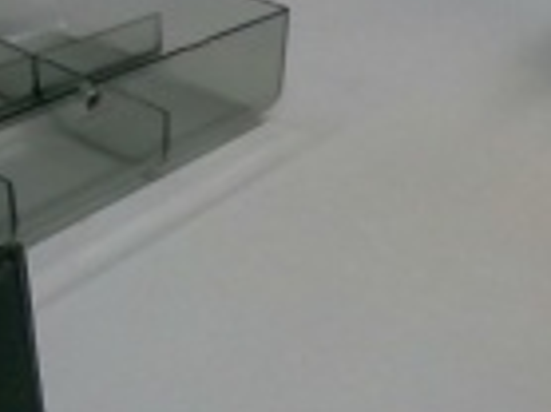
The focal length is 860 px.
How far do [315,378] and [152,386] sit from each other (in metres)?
0.040

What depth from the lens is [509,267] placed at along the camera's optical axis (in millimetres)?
263

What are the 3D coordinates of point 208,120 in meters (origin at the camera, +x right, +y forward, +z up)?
(-0.022, 0.302, 0.029)

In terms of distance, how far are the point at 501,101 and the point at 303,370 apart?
19.2 cm

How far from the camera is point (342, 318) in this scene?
9.40 inches

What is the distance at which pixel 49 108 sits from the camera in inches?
9.31

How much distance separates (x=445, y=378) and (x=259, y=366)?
0.048 m

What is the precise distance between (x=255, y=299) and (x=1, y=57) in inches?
5.82

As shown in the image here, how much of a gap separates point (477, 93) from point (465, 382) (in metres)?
0.181

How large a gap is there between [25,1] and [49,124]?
155 millimetres

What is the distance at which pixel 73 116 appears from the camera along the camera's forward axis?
245mm

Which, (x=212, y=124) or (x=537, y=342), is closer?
(x=537, y=342)

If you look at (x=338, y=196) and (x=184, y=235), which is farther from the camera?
(x=338, y=196)

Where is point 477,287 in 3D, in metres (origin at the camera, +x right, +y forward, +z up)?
(0.061, 0.253, -0.024)

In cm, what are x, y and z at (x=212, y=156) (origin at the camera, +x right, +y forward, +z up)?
(-2.1, 30.9, 1.7)

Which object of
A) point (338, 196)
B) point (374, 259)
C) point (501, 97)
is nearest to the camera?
point (374, 259)

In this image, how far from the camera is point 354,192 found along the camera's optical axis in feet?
0.965

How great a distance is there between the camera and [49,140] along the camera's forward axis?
24.2 centimetres

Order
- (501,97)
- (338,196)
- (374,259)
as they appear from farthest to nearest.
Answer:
(501,97), (338,196), (374,259)

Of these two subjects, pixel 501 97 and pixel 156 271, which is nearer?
pixel 156 271

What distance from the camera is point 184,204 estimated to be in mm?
283

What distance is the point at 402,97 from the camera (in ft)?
1.184

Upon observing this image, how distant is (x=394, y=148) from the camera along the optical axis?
323mm
